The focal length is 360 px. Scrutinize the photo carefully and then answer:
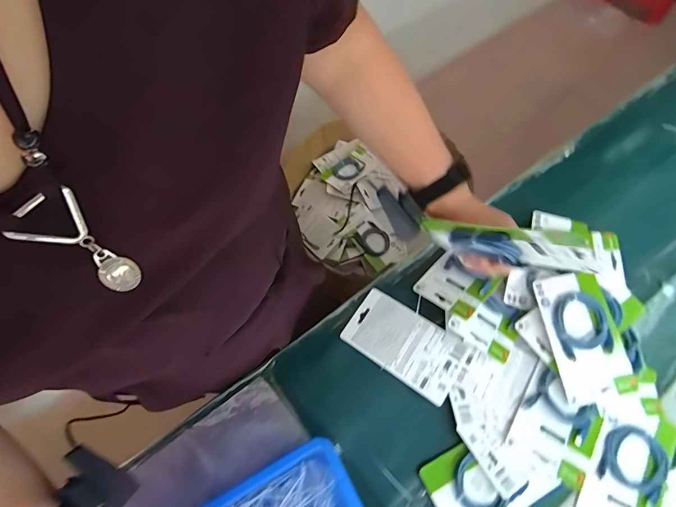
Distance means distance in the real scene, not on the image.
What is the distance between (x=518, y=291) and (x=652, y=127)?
1.735 ft

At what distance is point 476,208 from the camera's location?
1.384 feet

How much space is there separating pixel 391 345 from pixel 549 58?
204.1cm

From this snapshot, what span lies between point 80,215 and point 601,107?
7.394 ft

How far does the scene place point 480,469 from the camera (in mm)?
500

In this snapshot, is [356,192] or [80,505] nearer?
[80,505]

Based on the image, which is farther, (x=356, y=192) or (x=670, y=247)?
(x=356, y=192)

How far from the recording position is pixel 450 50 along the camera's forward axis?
218.2cm

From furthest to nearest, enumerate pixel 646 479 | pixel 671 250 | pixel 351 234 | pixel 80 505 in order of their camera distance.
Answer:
pixel 351 234, pixel 671 250, pixel 646 479, pixel 80 505

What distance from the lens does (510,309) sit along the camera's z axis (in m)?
0.567

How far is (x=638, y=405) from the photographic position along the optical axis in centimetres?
51.5

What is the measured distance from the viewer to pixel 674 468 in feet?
1.662

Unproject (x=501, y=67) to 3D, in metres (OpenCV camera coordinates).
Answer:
(0.933, -1.064, 2.085)

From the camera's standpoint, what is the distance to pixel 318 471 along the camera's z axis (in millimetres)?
497

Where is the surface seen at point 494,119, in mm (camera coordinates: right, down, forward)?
(965, -826, 2250)

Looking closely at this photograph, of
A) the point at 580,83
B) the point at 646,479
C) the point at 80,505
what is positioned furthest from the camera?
the point at 580,83

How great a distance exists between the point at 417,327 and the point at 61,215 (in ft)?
1.639

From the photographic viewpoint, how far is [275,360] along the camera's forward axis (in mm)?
566

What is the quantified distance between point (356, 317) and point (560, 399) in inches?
12.25

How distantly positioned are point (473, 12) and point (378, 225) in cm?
162.0

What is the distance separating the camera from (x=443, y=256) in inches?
24.10

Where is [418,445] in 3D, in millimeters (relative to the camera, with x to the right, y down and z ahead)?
(115, 276, 525)
